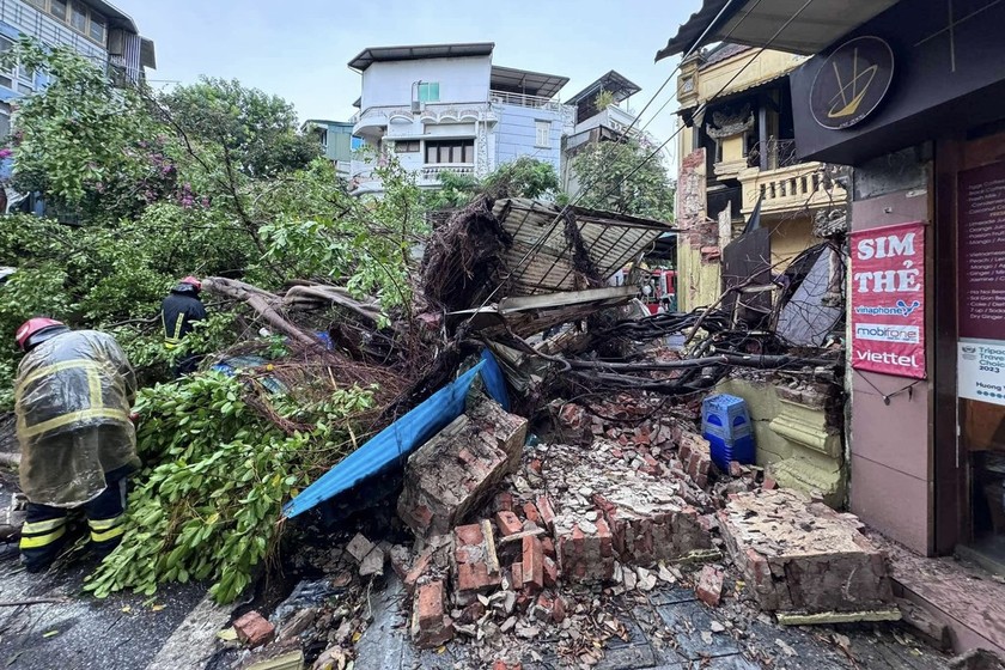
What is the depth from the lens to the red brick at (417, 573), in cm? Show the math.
Edge pixels: (430, 550), (404, 585)
Real span across the line of sight ~ 26.4 cm
Span in pixels = sqrt((430 - 404)**2 + (585 - 550)**2) = 44 px
Focal length ~ 410 px
Depth = focal length * real span / span in pixels = 410 * 26.4 / 44 = 246.0 cm
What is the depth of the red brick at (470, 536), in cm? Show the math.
Edge pixels: (454, 534), (483, 535)
Real span across the line of sight ~ 18.7 cm
Span in pixels = sqrt((483 - 454)**2 + (535 - 534)**2) = 29 px
Depth = focal length * real span / span in pixels = 410 * 18.7 / 29 = 264.4 cm
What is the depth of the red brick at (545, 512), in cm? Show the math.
Edge pixels: (538, 495), (552, 529)
Real span across the line of sight ~ 24.7 cm
Span in pixels = sqrt((552 - 538)**2 + (529 - 495)**2) = 37 px
Depth = focal length * real span / span in pixels = 410 * 24.7 / 37 = 273.7 cm
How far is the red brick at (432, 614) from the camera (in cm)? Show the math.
Edge pixels: (422, 583), (436, 647)
Real span across the line of sight ~ 34.4 cm
Span in pixels = sqrt((436 - 422)**2 + (647 - 583)**2) = 66 px
Depth = focal length * real span / span in pixels = 410 * 34.4 / 66 = 213.7 cm
